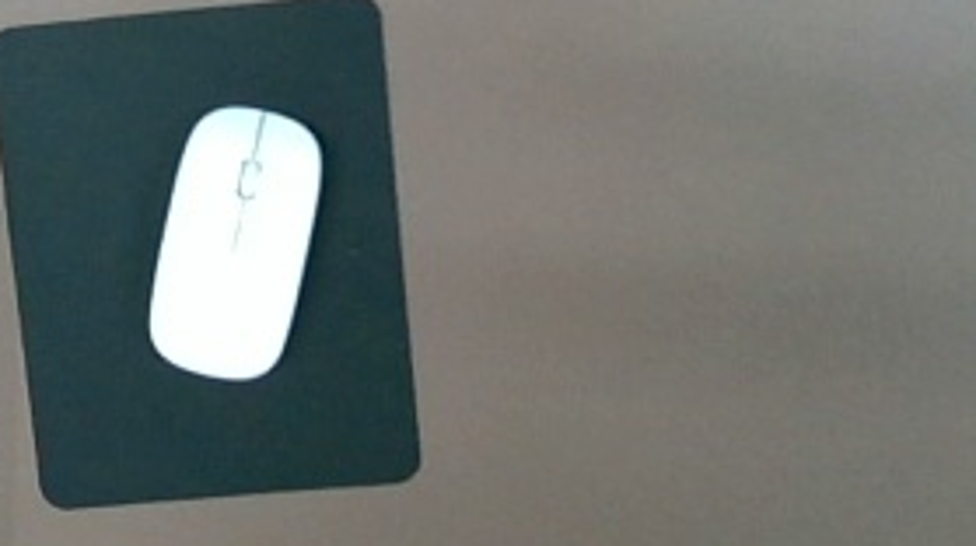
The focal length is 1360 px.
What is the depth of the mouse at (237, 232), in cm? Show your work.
Real size ≈ 11.3 cm
Edge pixels: (207, 377), (264, 110)
Size in the image = √((264 − 207)² + (377 − 110)²) = 273 px
Depth = focal length × real size ÷ size in the image = 1360 × 11.3 ÷ 273 = 56.3 cm
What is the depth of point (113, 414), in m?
0.581
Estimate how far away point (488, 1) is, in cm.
56.0
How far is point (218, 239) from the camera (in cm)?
54.7
